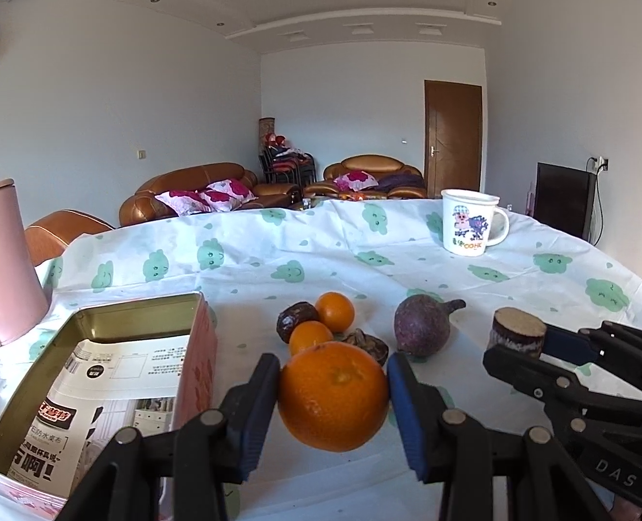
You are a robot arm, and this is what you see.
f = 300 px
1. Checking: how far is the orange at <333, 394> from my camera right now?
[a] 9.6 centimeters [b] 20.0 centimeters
a
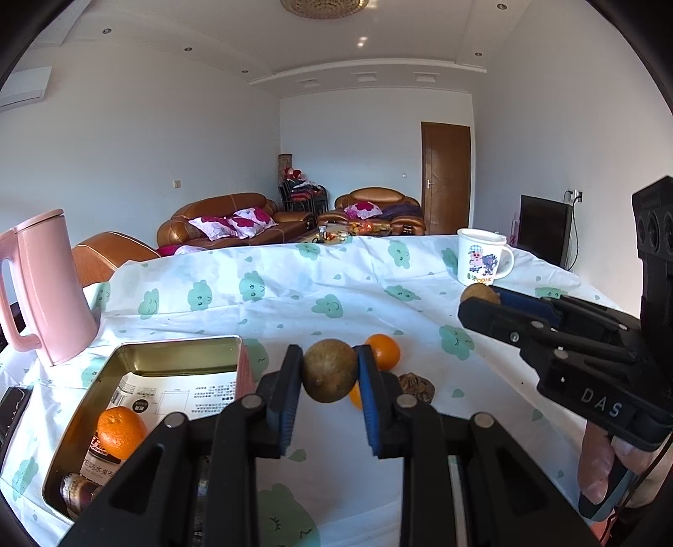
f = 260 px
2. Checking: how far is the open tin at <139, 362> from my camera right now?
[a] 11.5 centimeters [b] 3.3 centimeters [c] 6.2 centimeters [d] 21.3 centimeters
d
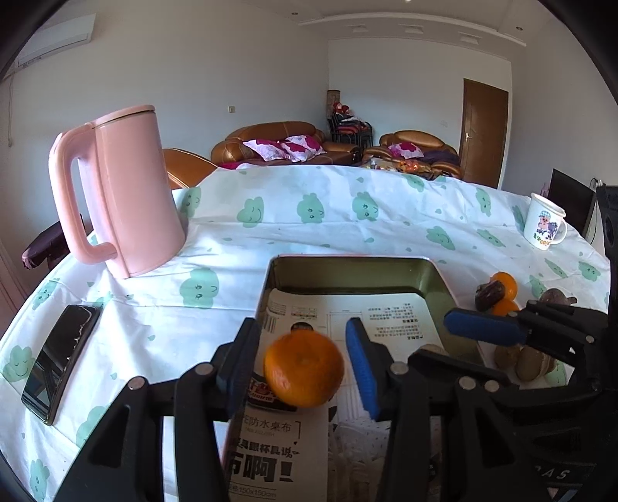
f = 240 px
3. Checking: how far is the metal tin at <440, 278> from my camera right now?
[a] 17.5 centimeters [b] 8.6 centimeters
a
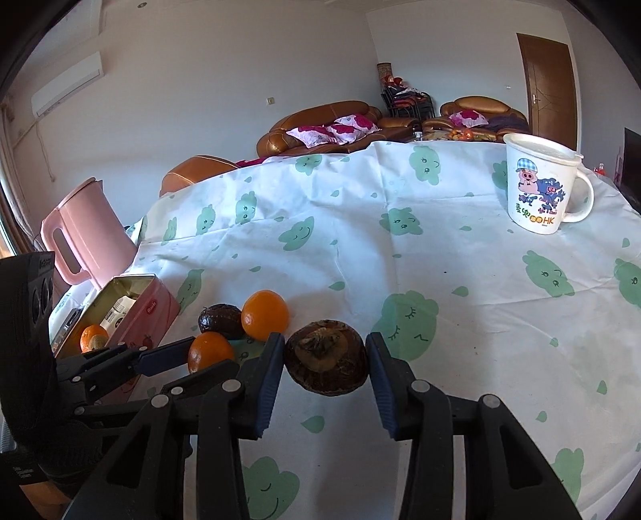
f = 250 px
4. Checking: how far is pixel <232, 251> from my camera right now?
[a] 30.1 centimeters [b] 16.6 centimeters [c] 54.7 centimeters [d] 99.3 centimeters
a
